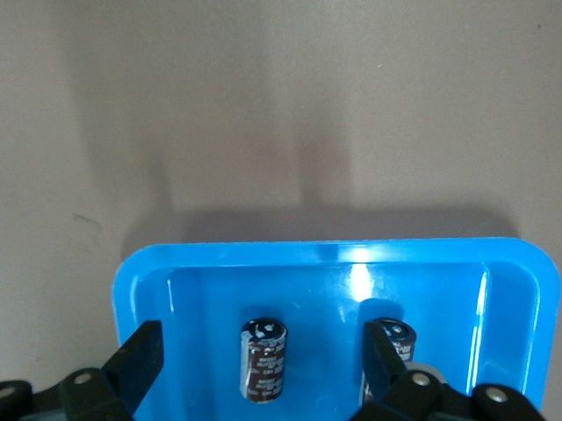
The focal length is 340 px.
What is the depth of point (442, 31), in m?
0.192
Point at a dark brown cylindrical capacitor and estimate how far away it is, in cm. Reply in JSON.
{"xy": [264, 335], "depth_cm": 21.4}
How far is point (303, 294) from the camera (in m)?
0.231
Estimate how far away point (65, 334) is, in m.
0.247
